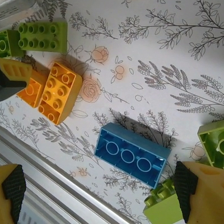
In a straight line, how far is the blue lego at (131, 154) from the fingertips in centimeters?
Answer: It's 11.3 cm.
